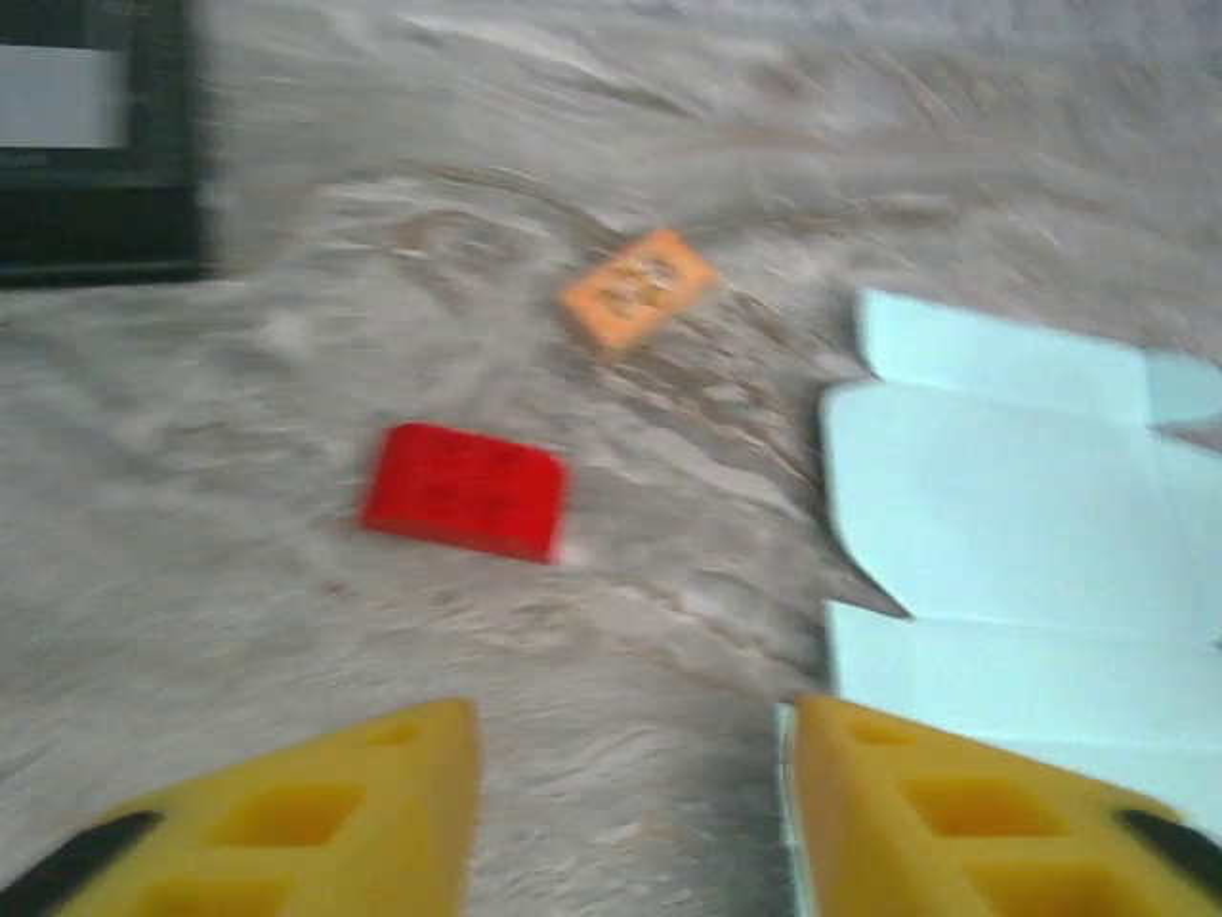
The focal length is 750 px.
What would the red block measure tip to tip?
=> 6 cm
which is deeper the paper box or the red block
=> the paper box
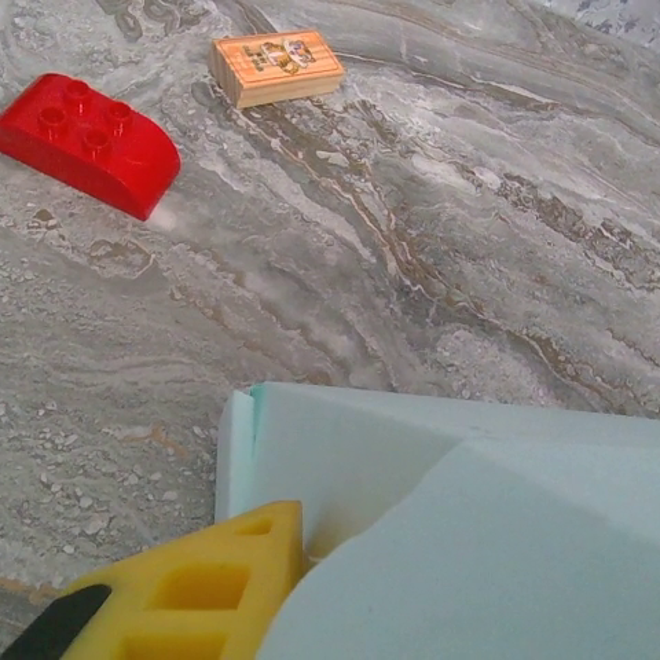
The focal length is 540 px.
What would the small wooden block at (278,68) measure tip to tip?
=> 6 cm
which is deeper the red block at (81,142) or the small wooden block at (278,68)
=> the small wooden block
